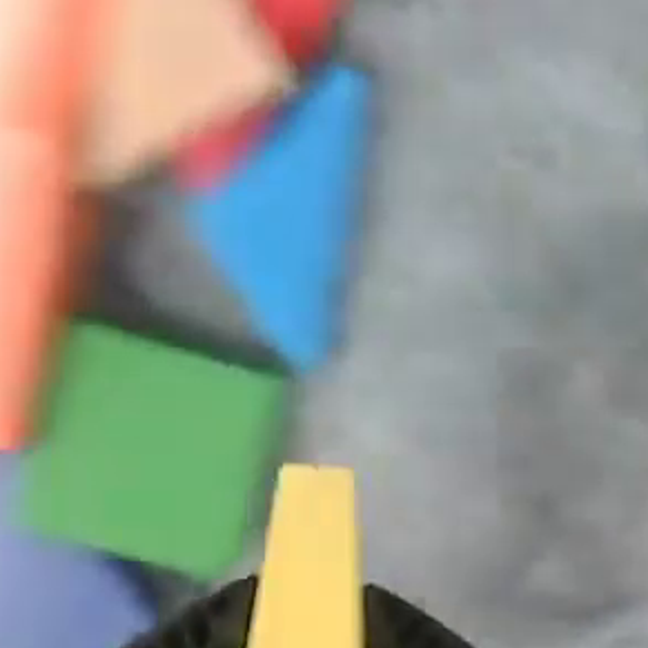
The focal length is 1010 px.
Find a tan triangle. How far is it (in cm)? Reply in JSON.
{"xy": [188, 59], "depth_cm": 14.7}
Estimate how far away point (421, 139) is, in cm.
16.2
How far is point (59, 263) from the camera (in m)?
0.153
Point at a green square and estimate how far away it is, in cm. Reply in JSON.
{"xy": [148, 459], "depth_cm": 16.9}
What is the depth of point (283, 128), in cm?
15.4
